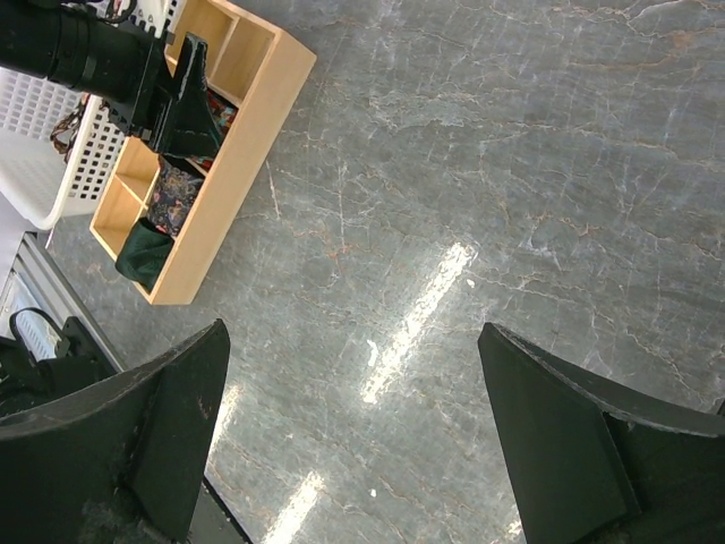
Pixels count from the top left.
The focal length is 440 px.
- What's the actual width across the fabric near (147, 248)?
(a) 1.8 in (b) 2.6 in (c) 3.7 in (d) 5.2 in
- a
